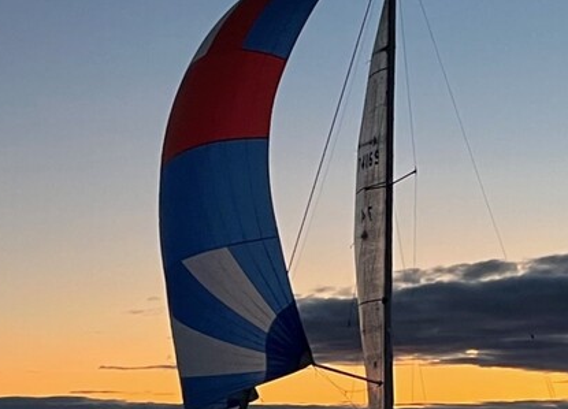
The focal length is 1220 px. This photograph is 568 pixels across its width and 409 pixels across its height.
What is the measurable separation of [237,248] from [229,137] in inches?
92.7

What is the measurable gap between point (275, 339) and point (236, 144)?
4.15 metres

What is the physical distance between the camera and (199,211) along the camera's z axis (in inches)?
991

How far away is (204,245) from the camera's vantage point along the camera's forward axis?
25.0 m

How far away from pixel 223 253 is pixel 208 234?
1.69 feet

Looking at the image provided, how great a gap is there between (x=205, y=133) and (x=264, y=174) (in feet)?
4.88

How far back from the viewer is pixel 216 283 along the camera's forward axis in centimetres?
2482

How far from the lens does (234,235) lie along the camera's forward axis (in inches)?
980

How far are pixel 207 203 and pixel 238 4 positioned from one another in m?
4.47

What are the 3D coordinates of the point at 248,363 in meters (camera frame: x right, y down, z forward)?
(-0.71, 3.19, 24.52)

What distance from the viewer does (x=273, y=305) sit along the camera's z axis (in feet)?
81.0

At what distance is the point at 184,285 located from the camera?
2514 centimetres

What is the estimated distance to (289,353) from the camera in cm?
2459

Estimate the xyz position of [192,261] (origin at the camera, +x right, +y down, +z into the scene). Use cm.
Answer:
(-188, 118, 2505)

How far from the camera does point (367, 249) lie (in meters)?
26.4

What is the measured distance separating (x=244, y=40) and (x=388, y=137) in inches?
144

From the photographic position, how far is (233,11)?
1038 inches

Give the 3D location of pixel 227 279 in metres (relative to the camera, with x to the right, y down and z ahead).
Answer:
(-1.14, 1.52, 24.76)
